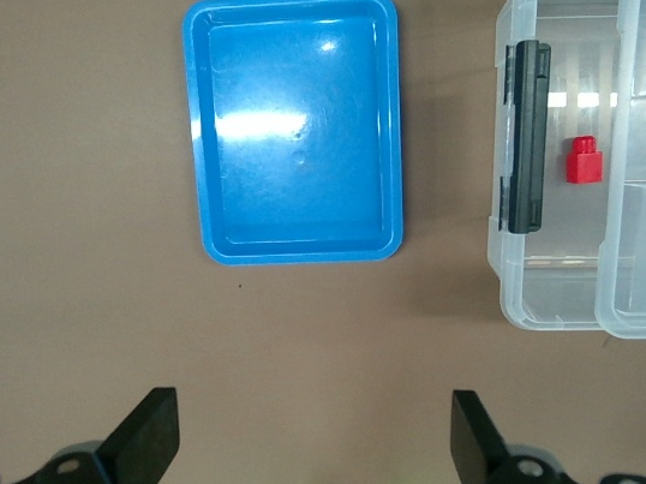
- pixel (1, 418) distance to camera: 72.1 cm
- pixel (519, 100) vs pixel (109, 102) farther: Pixel (109, 102)
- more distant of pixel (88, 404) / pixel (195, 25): Pixel (88, 404)
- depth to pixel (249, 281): 65.2 cm
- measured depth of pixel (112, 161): 63.7 cm
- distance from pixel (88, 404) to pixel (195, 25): 55.9 cm
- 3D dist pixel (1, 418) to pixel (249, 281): 44.4 cm
